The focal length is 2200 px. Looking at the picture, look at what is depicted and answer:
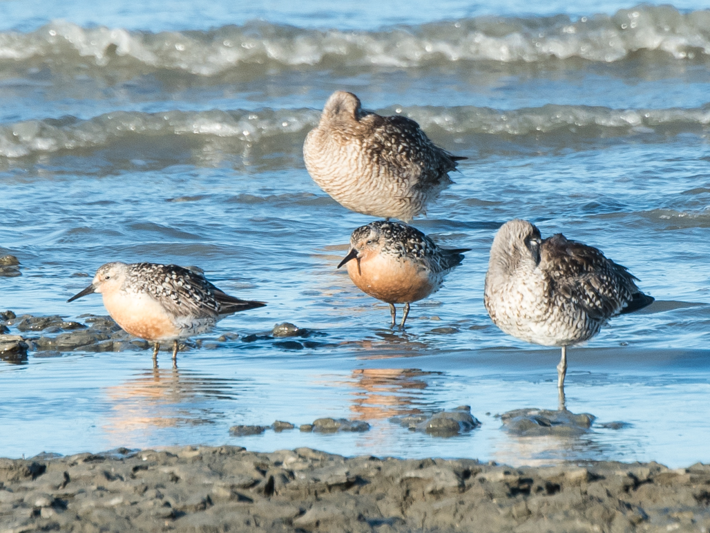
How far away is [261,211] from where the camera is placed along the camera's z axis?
22.1 m

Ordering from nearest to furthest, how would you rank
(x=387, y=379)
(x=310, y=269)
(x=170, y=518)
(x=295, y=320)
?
(x=170, y=518)
(x=387, y=379)
(x=295, y=320)
(x=310, y=269)

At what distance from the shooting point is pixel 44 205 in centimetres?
2222

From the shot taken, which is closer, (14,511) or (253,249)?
(14,511)

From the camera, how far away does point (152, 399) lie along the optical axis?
1174 centimetres

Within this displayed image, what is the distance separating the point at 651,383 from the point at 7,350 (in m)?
3.97

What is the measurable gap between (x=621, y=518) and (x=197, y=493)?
163 centimetres

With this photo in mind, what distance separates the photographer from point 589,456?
9514mm

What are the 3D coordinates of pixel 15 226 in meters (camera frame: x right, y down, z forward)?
(-3.16, -0.37, 20.46)

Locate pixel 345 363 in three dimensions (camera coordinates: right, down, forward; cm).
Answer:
(-6, 59, 1334)

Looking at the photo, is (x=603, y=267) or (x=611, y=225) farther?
(x=611, y=225)

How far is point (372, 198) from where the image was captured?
2075cm

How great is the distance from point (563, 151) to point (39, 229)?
9.40 m

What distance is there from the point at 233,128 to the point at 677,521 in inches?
865

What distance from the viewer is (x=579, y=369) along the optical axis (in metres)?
12.9

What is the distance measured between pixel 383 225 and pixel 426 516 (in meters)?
8.09

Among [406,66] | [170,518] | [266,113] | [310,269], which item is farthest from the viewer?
[406,66]

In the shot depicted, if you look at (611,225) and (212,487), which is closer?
(212,487)

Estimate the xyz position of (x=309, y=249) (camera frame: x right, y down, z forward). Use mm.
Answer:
(-404, -154, 19626)

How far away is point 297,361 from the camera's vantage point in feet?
44.1

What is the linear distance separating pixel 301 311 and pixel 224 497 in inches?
291

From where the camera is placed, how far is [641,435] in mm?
10201

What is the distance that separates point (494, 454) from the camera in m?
9.59
